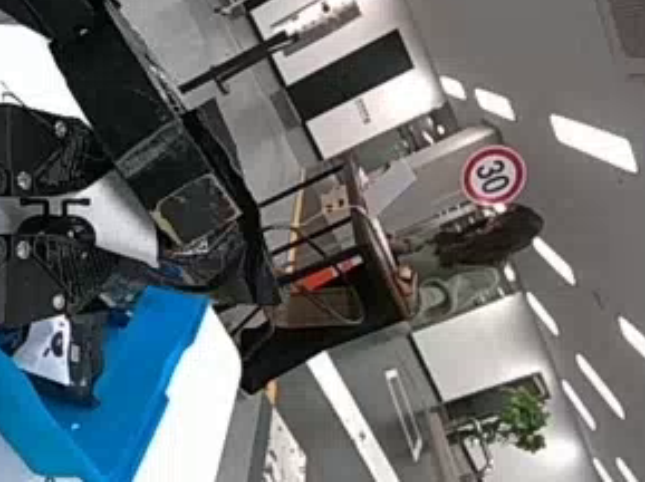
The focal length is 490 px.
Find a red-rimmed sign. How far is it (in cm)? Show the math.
Location: (469, 175)
Edge pixels: (463, 176), (525, 176)
Apparent size = 525 - 463 = 62 px
Real size ≈ 40.7 cm
Distance from the camera = focal length · real size / apparent size = 490 · 40.7 / 62 = 321.7 cm
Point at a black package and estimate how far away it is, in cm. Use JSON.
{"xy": [59, 353], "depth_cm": 39.6}
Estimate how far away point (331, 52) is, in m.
6.907
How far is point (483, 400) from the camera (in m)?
6.713
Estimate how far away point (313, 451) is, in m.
2.936
